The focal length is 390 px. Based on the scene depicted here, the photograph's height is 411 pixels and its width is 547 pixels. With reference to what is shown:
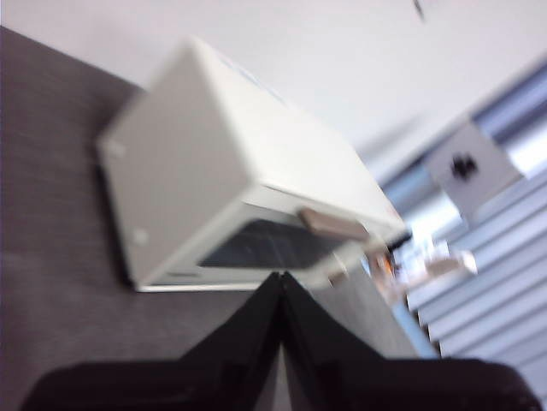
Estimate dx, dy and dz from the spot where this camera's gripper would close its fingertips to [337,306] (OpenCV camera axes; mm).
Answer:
(104, 156, 592)

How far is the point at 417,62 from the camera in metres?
0.948

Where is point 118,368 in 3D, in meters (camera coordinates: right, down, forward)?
(-0.023, 0.023, 0.056)

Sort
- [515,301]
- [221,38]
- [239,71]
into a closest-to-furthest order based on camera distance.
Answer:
[239,71], [221,38], [515,301]

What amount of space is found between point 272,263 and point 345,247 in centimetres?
12.4

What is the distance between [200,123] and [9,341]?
0.755 ft

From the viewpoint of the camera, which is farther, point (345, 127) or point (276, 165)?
point (345, 127)

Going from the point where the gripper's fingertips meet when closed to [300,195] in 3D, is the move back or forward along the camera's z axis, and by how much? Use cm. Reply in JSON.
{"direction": "forward", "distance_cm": 23.3}

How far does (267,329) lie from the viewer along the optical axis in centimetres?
9.2

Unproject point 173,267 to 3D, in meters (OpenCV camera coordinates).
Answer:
(-0.102, 0.059, 0.371)

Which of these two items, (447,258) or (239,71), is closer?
(239,71)

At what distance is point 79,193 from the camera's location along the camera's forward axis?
0.438 metres

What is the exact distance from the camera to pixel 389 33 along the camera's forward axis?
822mm

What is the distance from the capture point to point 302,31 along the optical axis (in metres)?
0.734

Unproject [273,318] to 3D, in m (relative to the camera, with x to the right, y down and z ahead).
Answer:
(-0.002, 0.029, 0.101)

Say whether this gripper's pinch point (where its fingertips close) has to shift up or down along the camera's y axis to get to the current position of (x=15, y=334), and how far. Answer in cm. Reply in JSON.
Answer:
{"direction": "down", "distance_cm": 7.0}

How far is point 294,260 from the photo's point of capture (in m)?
0.511

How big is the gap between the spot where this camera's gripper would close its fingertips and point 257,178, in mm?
198

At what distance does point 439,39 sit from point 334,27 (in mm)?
311

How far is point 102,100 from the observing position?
58.7 cm

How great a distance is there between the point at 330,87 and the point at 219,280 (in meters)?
0.595

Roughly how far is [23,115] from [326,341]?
1.631ft

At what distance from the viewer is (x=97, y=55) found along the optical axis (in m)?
0.611

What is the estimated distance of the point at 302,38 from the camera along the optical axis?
74.8cm

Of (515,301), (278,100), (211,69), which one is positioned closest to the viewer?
(211,69)

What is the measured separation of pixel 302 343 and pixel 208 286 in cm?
38.3
